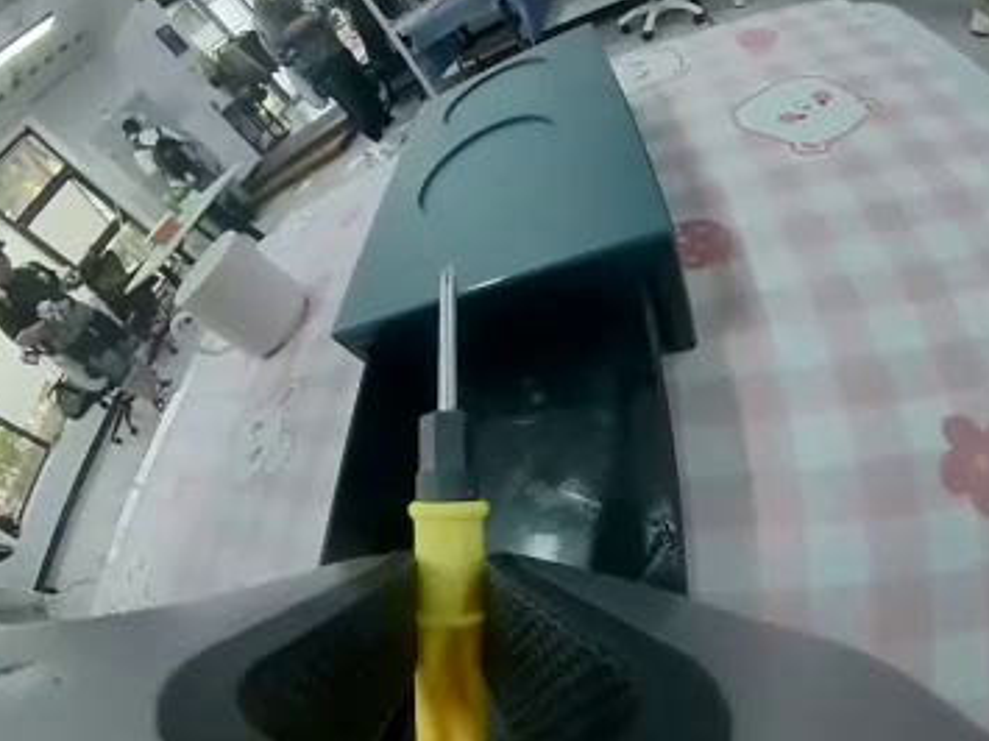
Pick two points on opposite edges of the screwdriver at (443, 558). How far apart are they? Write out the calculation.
Real size ≈ 1.7 cm
Endpoints: (416, 558), (486, 558)
Size in pixels = 486 − 416 = 70 px
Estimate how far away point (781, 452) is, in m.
0.12
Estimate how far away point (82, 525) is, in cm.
308.5
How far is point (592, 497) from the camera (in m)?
0.15
